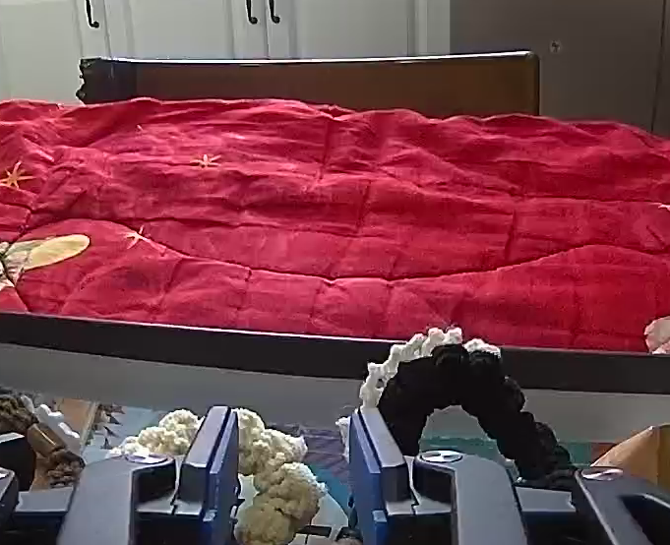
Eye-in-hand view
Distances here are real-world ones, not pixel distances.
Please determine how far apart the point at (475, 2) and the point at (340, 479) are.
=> Looks like 46.6 inches.
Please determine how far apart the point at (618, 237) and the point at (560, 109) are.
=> Looks like 39.6 inches.
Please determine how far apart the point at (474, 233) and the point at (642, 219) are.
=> Looks like 4.1 inches.
